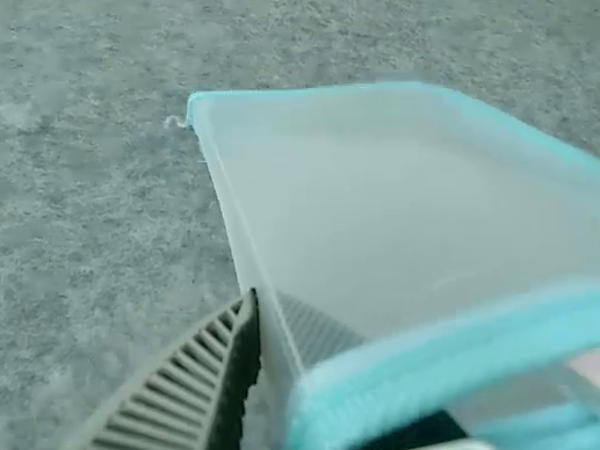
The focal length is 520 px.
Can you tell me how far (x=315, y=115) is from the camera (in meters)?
0.238

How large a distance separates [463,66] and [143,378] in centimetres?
24.3

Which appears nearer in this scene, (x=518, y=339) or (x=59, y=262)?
(x=518, y=339)

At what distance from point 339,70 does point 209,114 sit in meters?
0.080

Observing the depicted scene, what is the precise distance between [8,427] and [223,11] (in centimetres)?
22.6

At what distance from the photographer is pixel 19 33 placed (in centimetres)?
27.4

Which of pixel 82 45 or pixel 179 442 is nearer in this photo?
pixel 179 442

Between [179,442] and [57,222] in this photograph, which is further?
[57,222]

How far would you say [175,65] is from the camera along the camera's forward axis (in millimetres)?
268

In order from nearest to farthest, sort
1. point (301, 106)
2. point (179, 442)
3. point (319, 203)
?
point (179, 442) < point (319, 203) < point (301, 106)

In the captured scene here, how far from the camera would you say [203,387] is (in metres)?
0.100

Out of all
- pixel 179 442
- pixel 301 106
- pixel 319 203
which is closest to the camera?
pixel 179 442

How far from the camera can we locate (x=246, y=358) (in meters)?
0.124

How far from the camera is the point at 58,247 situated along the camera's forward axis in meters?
0.209

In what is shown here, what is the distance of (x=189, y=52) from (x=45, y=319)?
15.1 cm

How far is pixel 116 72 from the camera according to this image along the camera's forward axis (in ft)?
0.862

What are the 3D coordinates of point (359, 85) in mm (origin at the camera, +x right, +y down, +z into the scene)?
(30, -71, 265)

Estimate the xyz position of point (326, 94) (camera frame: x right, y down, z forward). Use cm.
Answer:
(1.3, -6.2, 25.2)

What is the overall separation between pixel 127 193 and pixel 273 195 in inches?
2.69

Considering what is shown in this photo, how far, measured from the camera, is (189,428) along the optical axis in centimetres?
9.0

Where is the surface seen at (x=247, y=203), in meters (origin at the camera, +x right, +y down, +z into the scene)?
(-0.019, -0.008, 0.192)

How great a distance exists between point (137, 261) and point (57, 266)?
1.15 inches

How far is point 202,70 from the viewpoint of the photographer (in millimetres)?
267
